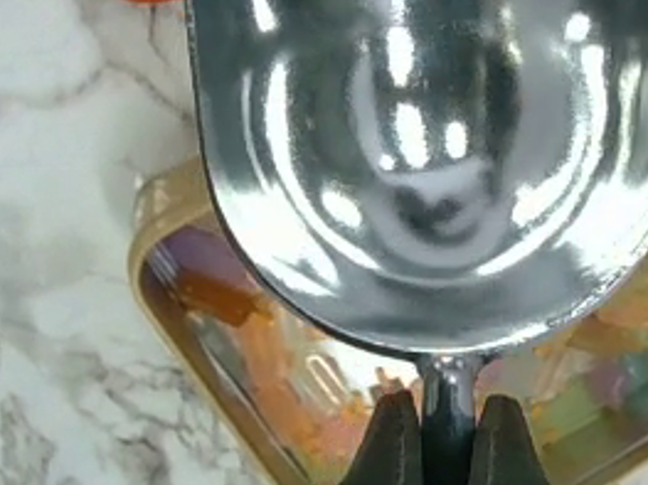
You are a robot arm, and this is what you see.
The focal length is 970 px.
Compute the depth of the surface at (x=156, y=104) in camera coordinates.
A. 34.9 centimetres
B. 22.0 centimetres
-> A
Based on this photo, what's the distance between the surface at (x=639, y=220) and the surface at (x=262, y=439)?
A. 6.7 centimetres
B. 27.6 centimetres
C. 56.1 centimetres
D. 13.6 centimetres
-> B
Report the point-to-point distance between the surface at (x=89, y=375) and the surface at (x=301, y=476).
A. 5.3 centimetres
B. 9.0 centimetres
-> B
